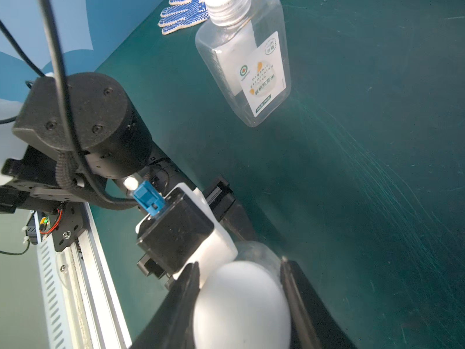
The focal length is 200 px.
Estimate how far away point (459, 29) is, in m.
0.253
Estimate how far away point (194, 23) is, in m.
0.452
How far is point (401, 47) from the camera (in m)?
0.271
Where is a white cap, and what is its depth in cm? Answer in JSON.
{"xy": [226, 11], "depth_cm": 17.8}
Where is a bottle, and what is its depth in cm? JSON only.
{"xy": [240, 41], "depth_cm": 19.0}
